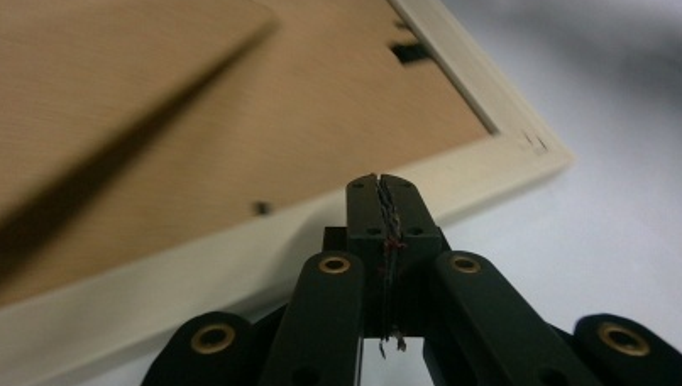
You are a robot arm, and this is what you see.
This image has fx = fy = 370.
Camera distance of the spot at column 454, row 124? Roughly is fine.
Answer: 18 cm.
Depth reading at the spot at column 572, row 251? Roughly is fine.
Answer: 15 cm.
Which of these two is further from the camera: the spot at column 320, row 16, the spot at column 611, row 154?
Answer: The spot at column 320, row 16.
